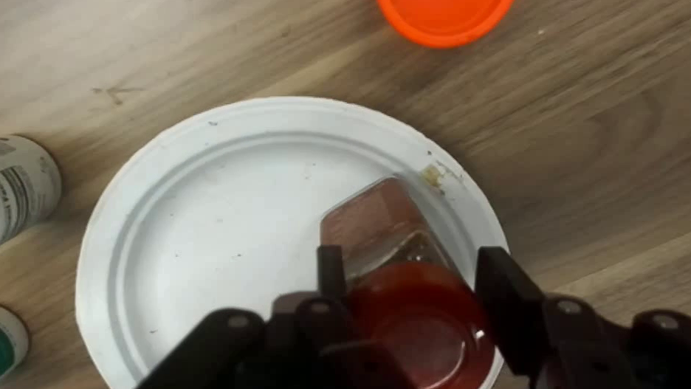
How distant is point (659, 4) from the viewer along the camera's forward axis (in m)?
0.25

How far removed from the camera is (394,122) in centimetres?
24.0

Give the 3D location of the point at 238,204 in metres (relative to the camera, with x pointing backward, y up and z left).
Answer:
(-0.269, -0.005, 0.054)

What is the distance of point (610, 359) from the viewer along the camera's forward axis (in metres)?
0.10

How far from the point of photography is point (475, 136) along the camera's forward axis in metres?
0.26

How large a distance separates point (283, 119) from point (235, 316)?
136 millimetres

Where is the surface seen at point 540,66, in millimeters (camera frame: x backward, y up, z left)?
(-255, 59, -89)

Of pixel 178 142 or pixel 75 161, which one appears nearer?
pixel 178 142

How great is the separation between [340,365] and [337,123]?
0.16 m

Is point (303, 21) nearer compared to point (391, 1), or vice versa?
point (391, 1)

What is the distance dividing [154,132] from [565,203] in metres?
0.20

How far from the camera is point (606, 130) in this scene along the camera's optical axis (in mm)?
263

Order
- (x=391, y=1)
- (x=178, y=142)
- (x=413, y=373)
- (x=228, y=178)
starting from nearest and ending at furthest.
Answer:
(x=413, y=373) < (x=391, y=1) < (x=178, y=142) < (x=228, y=178)

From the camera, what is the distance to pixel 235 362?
10.4 cm

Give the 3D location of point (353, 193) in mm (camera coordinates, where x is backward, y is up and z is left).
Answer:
(-267, 0, -4)

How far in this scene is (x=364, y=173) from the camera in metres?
0.26

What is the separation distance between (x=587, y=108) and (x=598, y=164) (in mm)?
28

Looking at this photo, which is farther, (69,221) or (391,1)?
(69,221)

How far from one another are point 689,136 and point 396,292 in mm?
191

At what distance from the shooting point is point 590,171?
26.9cm

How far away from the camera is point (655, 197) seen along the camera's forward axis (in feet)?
0.90

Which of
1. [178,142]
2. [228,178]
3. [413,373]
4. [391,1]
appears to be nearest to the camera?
[413,373]

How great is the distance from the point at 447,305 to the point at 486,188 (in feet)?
0.42
